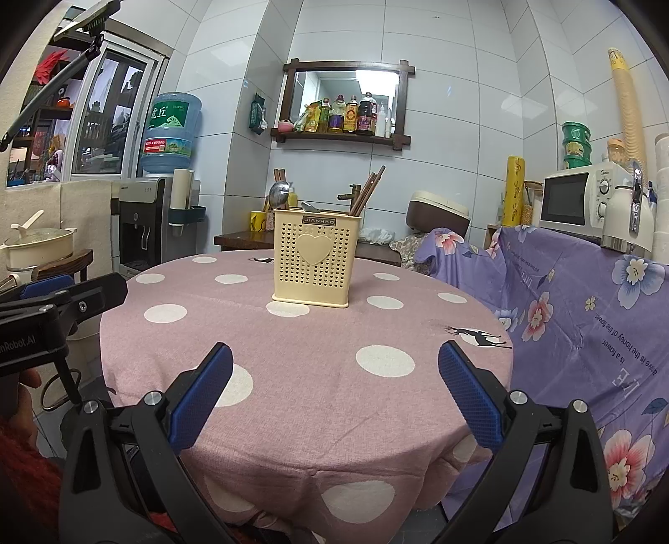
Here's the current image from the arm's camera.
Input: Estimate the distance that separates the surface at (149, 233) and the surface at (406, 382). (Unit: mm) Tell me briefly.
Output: Close to 1100 mm.
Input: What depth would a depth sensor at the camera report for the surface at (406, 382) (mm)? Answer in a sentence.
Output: I'd estimate 250 mm.
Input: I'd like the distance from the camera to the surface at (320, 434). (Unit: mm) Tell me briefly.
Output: Somewhere near 173 mm.
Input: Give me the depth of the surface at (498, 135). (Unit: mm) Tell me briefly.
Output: 1097 mm.
